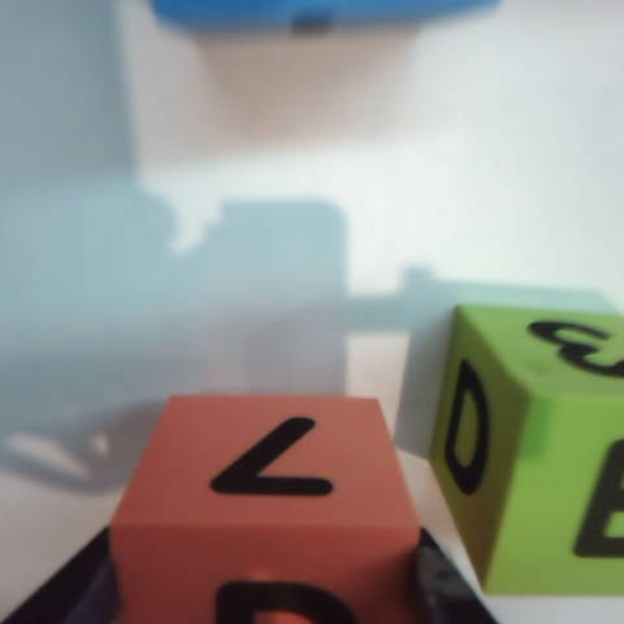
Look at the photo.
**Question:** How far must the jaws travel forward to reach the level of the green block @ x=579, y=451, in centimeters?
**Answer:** 2.7 cm

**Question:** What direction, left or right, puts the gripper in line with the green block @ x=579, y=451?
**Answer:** Right

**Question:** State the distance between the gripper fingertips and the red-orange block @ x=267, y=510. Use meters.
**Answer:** 0.008 m

